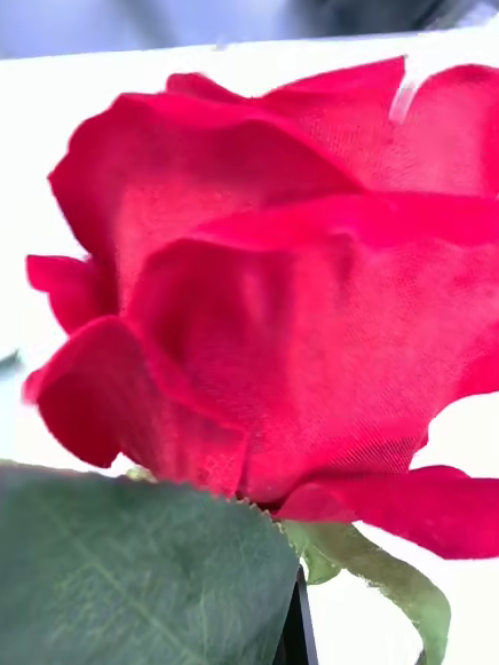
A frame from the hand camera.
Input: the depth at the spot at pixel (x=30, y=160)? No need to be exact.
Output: 0.37 meters
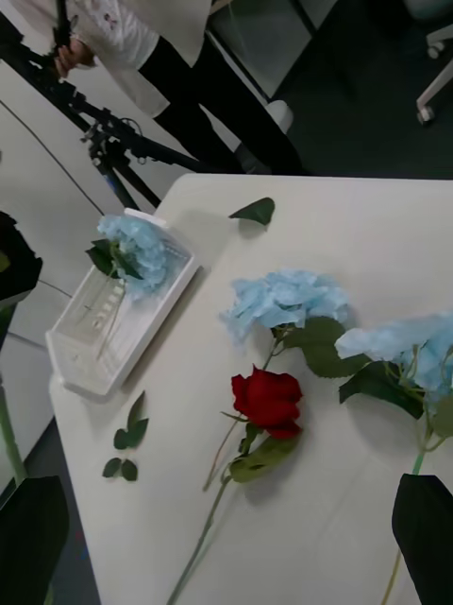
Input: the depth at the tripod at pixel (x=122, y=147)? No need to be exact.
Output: 1.20 meters
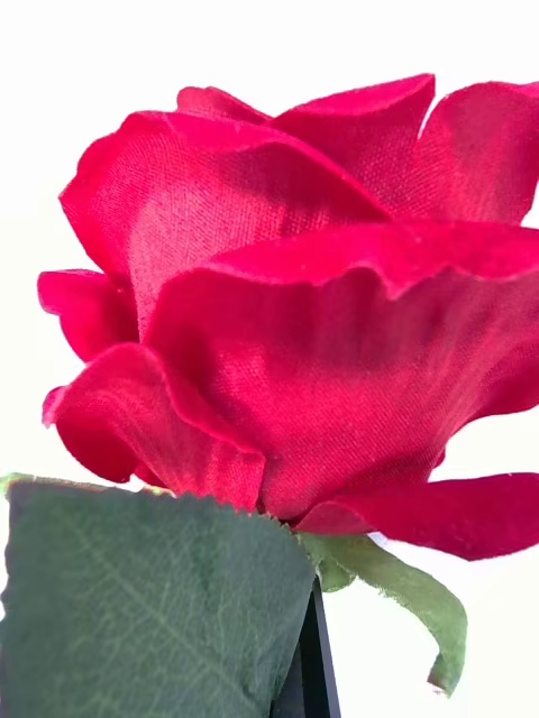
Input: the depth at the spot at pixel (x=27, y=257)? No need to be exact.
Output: 0.13 meters
